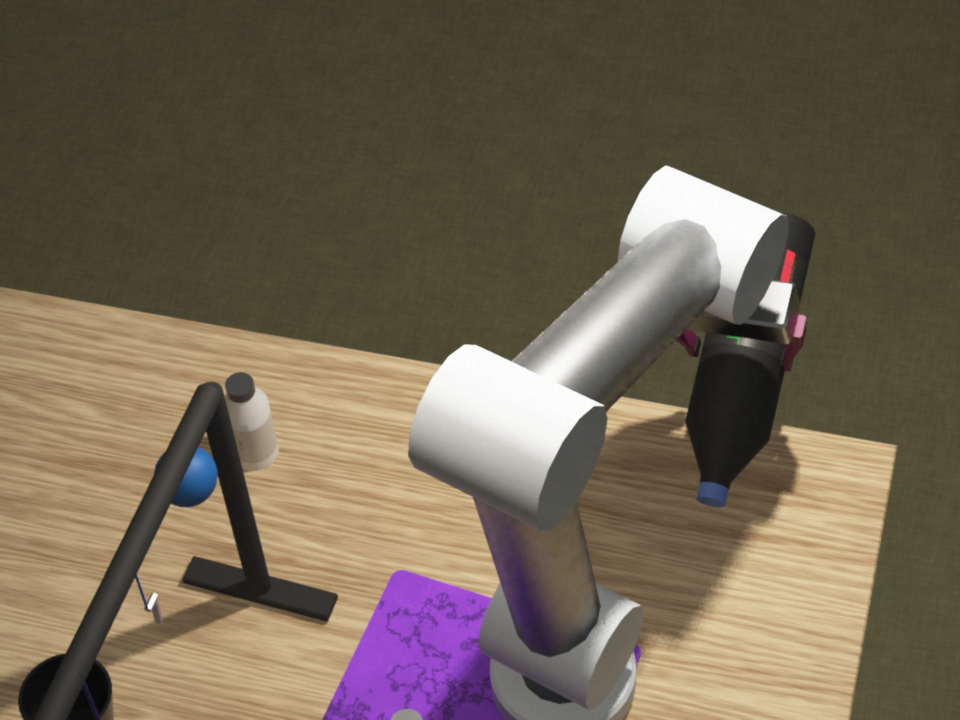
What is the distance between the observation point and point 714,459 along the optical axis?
7.260 feet

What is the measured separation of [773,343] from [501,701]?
45.7 centimetres

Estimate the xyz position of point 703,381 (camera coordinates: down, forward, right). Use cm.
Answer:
(2.2, 223.5, 22.7)

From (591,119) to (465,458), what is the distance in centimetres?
194.2

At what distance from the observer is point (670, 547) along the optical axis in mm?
2269

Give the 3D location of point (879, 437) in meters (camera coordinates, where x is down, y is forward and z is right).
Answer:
(0.112, 3.174, 0.577)

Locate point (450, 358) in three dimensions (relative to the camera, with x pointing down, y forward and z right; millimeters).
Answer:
(-1, 1721, -23)

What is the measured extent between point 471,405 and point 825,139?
1.95m

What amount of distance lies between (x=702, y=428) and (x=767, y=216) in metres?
0.32

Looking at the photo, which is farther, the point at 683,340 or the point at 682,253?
the point at 683,340

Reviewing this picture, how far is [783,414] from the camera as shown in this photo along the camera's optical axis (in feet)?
10.52

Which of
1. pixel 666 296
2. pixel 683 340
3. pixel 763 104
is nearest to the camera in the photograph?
pixel 666 296

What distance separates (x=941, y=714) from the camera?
114.44 inches

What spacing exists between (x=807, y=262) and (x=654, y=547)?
13.27 inches

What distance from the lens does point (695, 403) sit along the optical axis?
7.323 feet

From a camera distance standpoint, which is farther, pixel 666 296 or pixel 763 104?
pixel 763 104

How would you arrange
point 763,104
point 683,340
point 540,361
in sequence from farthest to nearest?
1. point 763,104
2. point 683,340
3. point 540,361

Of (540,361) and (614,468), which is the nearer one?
(540,361)

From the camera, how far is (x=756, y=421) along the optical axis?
2211 mm

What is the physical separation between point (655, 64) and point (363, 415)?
142.8 cm

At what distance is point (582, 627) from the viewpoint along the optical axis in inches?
78.91

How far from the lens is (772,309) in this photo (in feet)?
6.88

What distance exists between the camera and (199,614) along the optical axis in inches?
88.57
